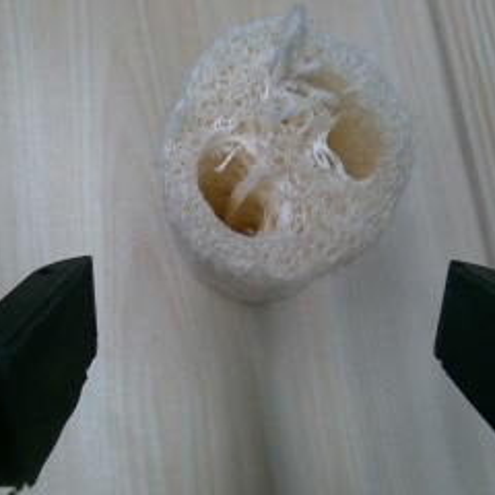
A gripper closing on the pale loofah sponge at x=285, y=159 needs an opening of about 5.9 cm.
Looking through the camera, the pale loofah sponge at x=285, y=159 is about 10.4 cm away.
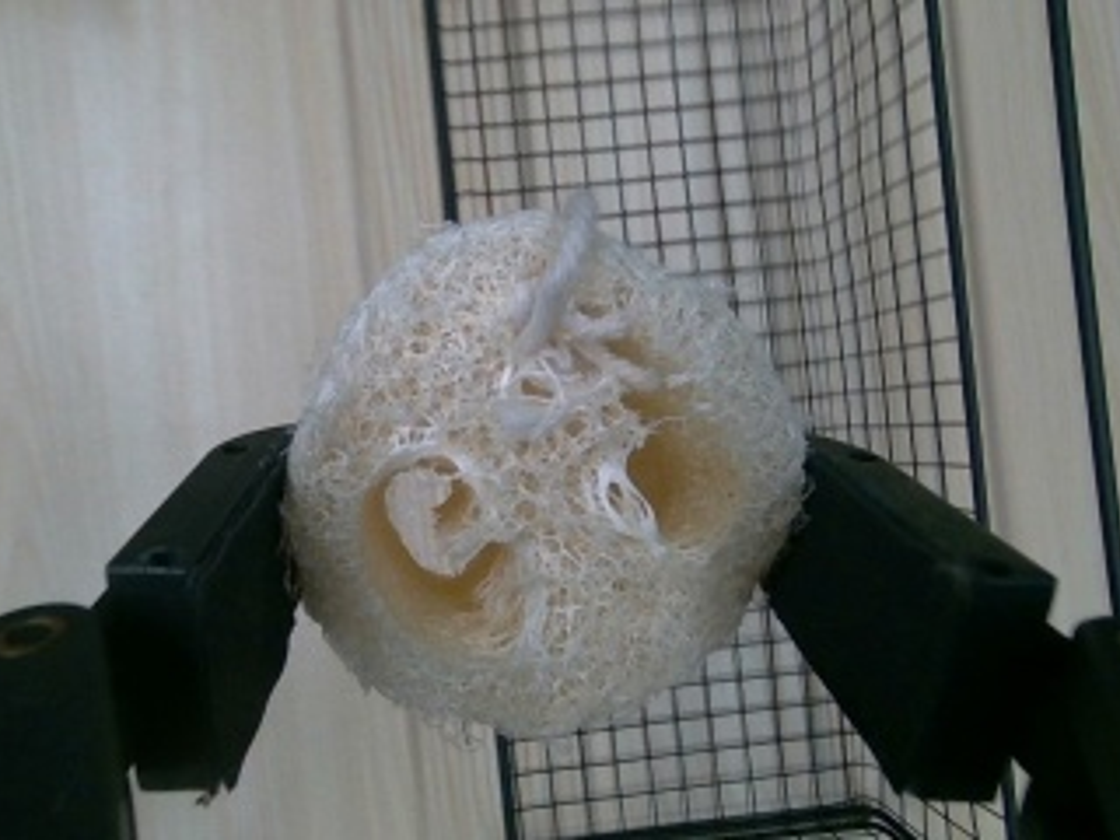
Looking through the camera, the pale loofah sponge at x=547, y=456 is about 7.2 cm away.
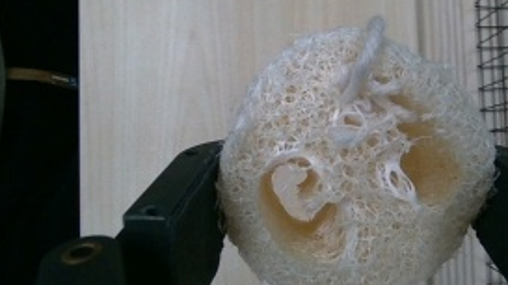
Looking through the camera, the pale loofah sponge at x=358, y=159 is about 7.1 cm away.
